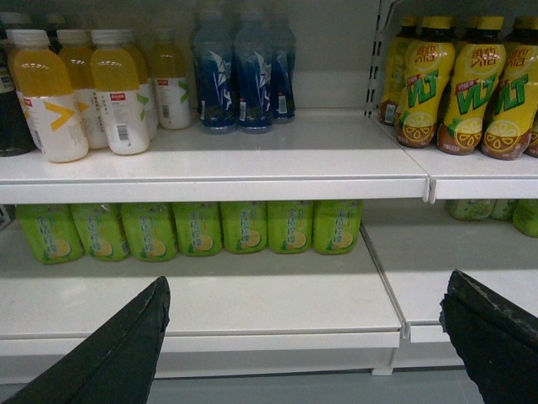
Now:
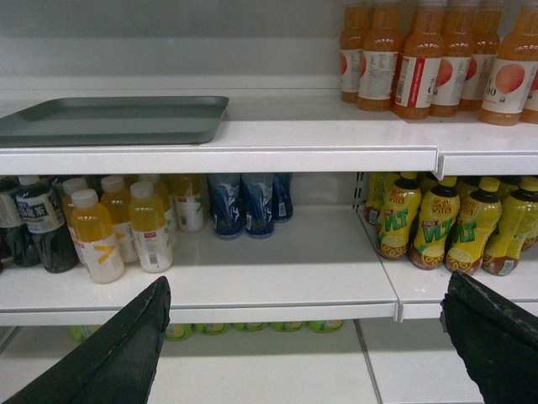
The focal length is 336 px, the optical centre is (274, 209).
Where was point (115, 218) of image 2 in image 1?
[75, 81]
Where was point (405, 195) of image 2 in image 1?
[436, 50]
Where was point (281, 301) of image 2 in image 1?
[281, 176]
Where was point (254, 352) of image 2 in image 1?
[250, 272]
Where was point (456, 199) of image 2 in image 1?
[502, 47]
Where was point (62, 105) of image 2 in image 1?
out of view
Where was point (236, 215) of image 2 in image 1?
[228, 101]
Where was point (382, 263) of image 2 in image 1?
[405, 150]
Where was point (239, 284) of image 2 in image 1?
[230, 163]
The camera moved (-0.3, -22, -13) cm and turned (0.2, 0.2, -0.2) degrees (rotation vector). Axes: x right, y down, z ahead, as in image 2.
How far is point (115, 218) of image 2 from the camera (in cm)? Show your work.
Same point in image 1: (75, 81)
Lens distortion: small
Corrected for the turn = (75, 81) rotated by (-0.2, -0.2, 0.2) degrees = (74, 81)
Disparity in y = 81 − 218 = -137 px
Pixels from centre = 81 − 209 = -128 px
Depth = (focal length × move down − pixels from centre × move ahead) / disparity = (336 × (-22) − (-128) × (-13)) / (-137) = (-7392 − 1664) / (-137) = -9056 / (-137) = 66.1 cm
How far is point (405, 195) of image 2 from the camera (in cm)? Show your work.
Same point in image 1: (436, 50)
Lens distortion: small
Corrected for the turn = (436, 50) rotated by (-0.2, -0.2, 0.2) degrees = (435, 52)
Disparity in y = 52 − 195 = -143 px
Pixels from centre = 52 − 209 = -157 px
Depth = (focal length × move down − pixels from centre × move ahead) / disparity = (336 × (-22) − (-157) × (-13)) / (-143) = (-7392 − 2041) / (-143) = -9433 / (-143) = 66.0 cm
